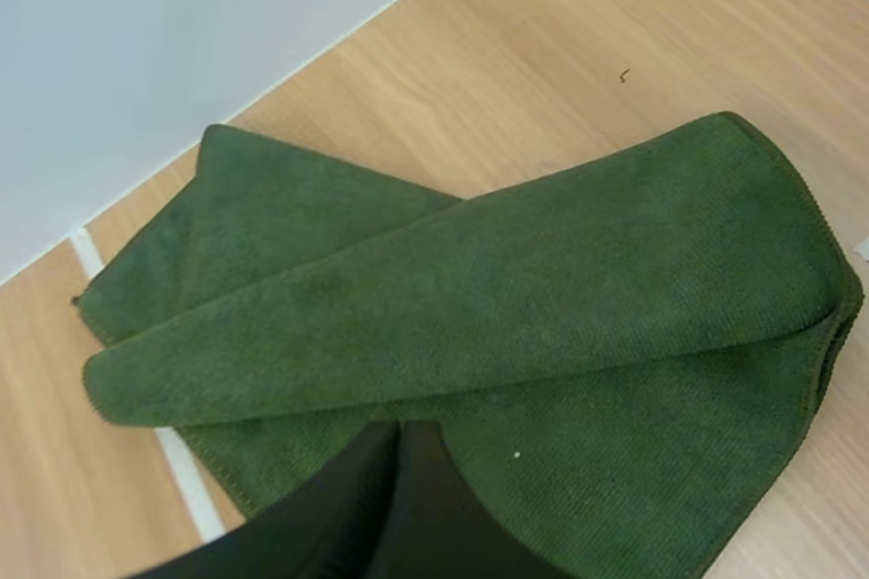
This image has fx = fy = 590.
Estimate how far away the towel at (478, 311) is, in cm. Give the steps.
Actual span: about 33.8 cm
Endpoints: (171, 201), (807, 429)
Span in pixels = sqrt((807 - 171)^2 + (429 - 201)^2) = 676 px
Distance from the camera = focal length * actual span / span in pixels = 590 * 33.8 / 676 = 29.5 cm
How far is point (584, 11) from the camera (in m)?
0.34
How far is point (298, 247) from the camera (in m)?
0.31
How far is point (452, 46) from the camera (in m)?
0.34
